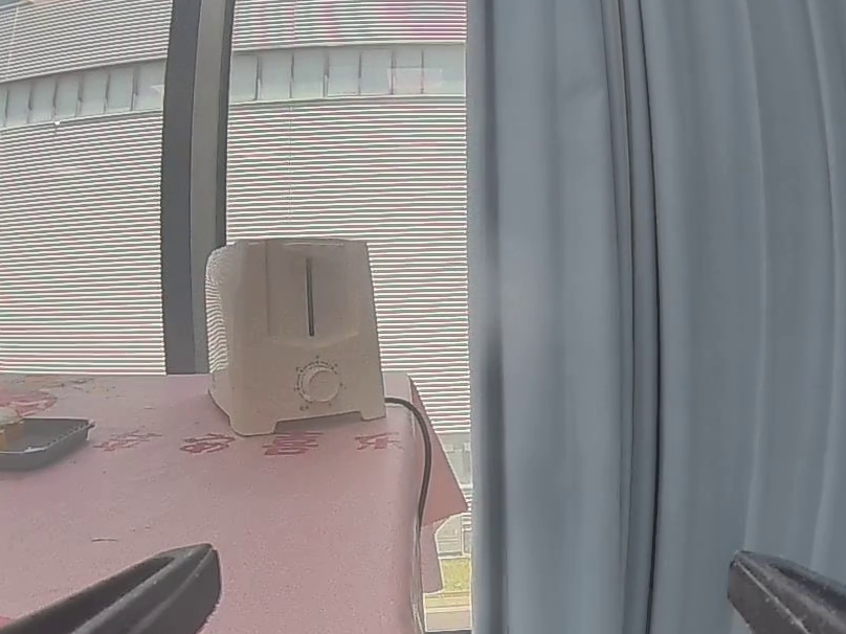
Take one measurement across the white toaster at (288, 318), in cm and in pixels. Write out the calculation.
Physical span ≈ 15.3 cm
Edge pixels: (280, 237), (300, 420)
Span in pixels = √((300 − 280)² + (420 − 237)²) = 184 px
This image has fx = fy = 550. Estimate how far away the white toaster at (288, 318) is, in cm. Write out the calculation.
Depth = focal length × physical span ÷ span in pixels = 550 × 15.3 ÷ 184 = 45.7 cm
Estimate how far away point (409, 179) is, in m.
1.062
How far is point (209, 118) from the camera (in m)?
1.001
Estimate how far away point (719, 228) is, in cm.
92.7
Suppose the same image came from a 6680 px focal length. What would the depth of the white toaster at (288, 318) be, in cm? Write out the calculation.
Depth = focal length × physical span ÷ span in pixels = 6680 × 15.3 ÷ 184 = 555.5 cm
